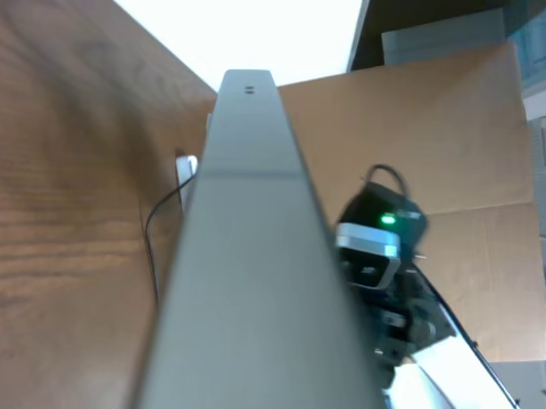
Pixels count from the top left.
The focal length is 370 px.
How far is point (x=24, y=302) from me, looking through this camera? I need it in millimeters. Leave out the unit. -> 287
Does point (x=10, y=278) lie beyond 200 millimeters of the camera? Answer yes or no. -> yes
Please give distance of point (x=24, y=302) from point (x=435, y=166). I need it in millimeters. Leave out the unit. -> 992
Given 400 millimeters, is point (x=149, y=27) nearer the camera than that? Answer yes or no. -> no
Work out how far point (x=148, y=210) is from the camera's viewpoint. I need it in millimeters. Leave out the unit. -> 532
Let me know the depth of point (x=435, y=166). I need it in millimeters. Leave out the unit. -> 1023
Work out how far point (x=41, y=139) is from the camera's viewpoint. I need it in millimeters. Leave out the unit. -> 331
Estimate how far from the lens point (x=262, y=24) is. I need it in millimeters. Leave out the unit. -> 686
